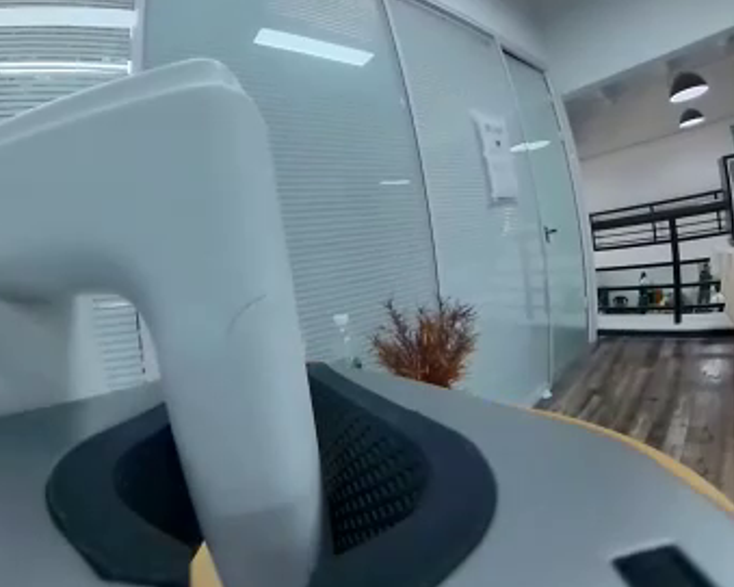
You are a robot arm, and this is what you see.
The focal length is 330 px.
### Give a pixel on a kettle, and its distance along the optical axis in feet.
There isn't a kettle in this view.

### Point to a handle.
<221, 293>

